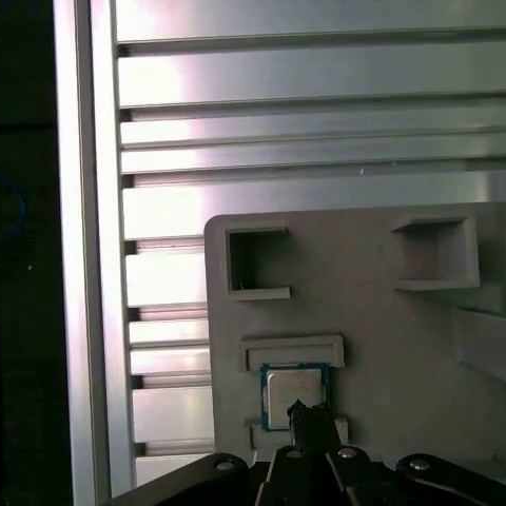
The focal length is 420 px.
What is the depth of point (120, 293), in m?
0.246
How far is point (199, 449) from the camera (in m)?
0.245
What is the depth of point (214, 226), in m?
0.243
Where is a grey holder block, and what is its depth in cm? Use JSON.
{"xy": [440, 245], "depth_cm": 23.9}
